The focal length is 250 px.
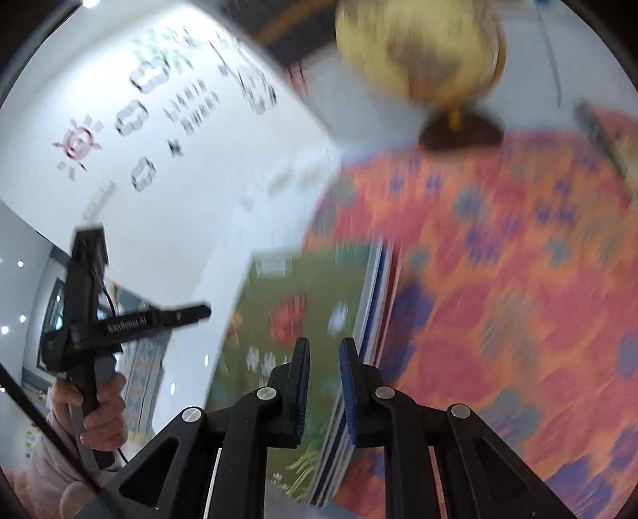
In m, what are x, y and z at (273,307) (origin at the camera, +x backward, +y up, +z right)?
(-0.240, -0.024, -0.047)

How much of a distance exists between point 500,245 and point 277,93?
2.223 m

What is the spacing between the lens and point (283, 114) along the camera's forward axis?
5.640ft

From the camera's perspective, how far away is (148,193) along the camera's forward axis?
1.025m

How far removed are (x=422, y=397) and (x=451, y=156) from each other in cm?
27.1

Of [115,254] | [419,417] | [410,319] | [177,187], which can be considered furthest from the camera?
[177,187]

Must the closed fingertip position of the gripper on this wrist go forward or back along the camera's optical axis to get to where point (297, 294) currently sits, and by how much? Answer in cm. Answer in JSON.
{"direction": "forward", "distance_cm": 10.2}

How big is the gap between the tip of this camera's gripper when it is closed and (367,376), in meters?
0.044

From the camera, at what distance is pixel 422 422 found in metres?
0.066

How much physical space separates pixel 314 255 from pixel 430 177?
170mm

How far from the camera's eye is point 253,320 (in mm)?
247

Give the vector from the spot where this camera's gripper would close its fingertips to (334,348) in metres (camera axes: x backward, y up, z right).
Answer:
(-0.056, -0.014, 0.009)

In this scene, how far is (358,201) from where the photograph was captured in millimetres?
314

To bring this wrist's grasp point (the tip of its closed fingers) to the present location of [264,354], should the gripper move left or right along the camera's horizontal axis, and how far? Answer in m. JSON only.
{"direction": "left", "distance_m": 0.054}

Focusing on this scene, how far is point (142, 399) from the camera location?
1.053 meters

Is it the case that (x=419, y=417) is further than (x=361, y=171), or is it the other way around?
(x=361, y=171)

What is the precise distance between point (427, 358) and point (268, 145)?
1.894 meters

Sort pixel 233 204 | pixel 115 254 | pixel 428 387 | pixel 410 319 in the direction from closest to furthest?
pixel 428 387, pixel 410 319, pixel 115 254, pixel 233 204

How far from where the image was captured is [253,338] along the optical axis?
236 mm

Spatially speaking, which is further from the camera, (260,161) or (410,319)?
(260,161)

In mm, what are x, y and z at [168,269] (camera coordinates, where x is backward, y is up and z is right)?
(-1154, 73, -836)

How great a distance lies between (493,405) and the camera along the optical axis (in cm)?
13.2

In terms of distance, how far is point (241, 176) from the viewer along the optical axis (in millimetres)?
1477

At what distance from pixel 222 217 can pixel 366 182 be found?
1295 millimetres

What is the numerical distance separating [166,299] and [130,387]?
60.9 centimetres

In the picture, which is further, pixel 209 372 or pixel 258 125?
pixel 258 125

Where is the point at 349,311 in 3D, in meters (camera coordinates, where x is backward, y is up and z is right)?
(-0.191, -0.023, 0.022)
